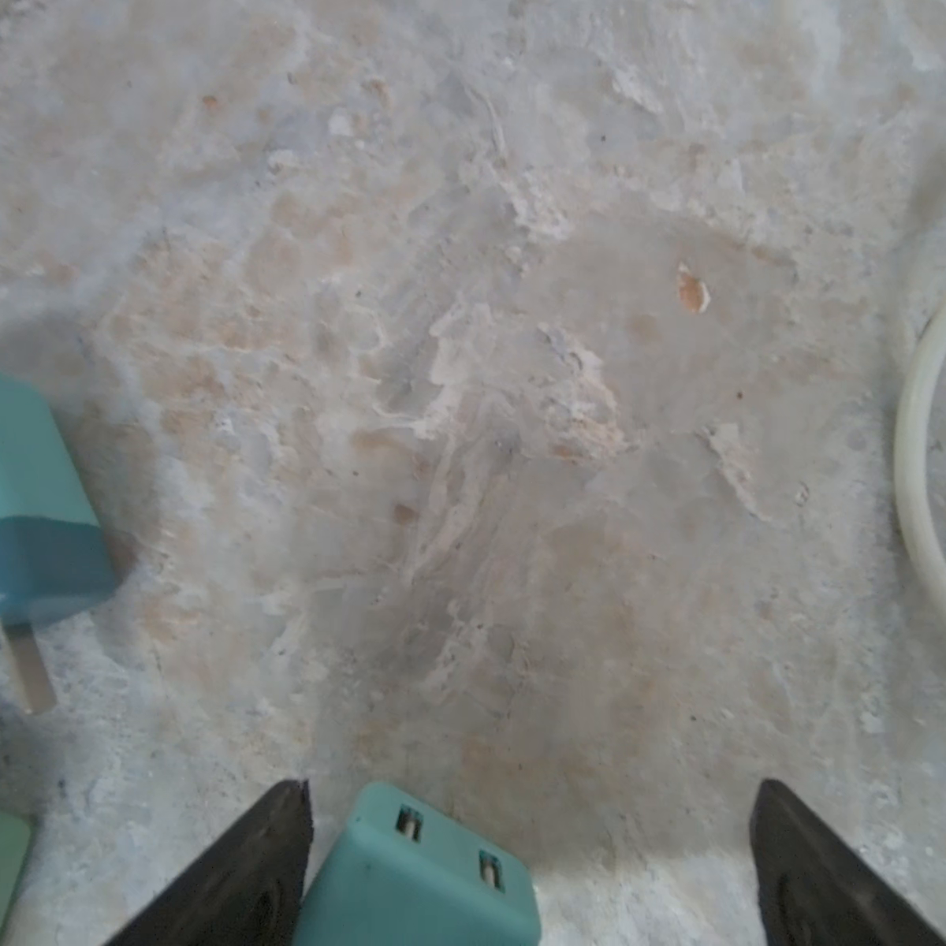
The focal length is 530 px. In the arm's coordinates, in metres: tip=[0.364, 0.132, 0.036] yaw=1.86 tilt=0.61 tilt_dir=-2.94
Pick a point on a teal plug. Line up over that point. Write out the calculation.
Teal plug: at (415, 881)
Spot straight below the gripper: (503, 767)
Offset right in the picture ~ -0.016 m
Offset up in the picture ~ -0.007 m
Picture right, in the arm's axes = (cos(yaw), sin(yaw)) = (cos(1.86), sin(1.86)) = (-0.285, 0.958)
Picture up, in the arm's axes = (-sin(yaw), cos(yaw)) = (-0.958, -0.285)
Move = offset right * picture right + offset up * picture up = -0.016 * (-0.285, 0.958) + (-0.007) * (-0.958, -0.285) = (0.011, -0.013) m
Target = tip + move = (0.364, 0.132) + (0.011, -0.013) = (0.375, 0.119) m
Distance to move = sqrt(0.011**2 + (-0.013)**2) = 0.017 m
Lined up already (within 0.02 m)? 0.017 < 0.02, so yes
